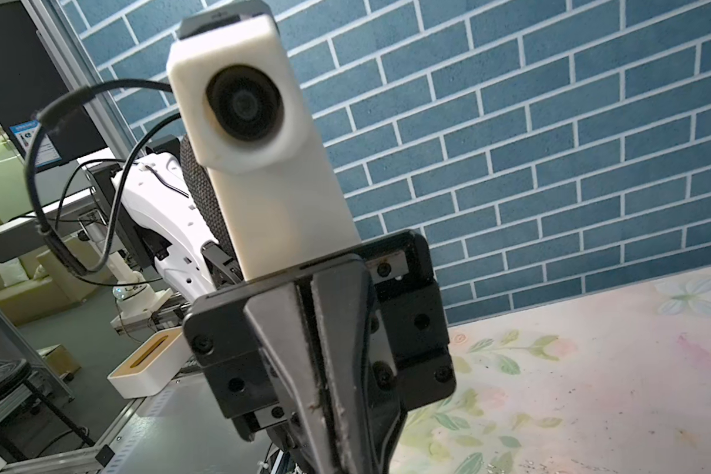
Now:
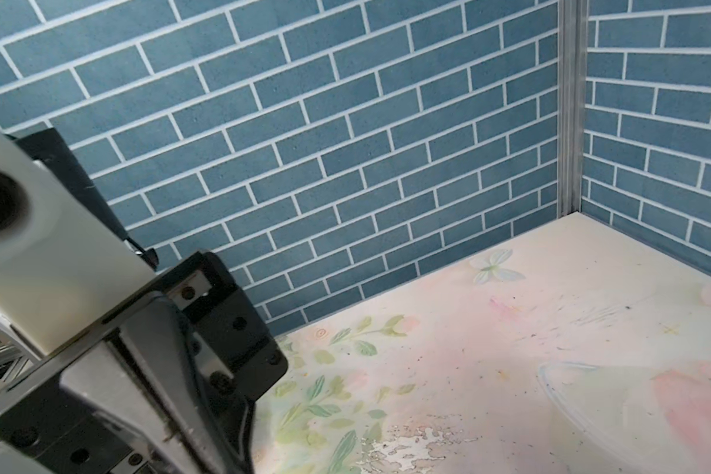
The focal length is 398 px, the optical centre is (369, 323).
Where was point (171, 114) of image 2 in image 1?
[348, 106]
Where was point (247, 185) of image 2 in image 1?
[409, 178]
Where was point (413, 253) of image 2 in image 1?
[581, 266]
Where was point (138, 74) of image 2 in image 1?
[325, 68]
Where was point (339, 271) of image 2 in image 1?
[490, 275]
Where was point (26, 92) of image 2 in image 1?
hidden
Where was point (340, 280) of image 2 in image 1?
[489, 285]
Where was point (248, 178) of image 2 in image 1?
[410, 171]
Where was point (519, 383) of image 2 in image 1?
out of view
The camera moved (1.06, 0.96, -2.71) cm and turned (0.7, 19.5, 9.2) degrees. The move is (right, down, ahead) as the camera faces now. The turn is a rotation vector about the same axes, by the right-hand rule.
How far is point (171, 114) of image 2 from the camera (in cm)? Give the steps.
In image 1: (348, 106)
Lens distortion: small, but non-square pixels can throw off triangulation
Estimated depth ~ 58.4 cm
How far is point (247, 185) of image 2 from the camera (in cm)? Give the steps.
In image 1: (409, 178)
Lens distortion: small, but non-square pixels can throw off triangulation
Estimated depth ~ 65.9 cm
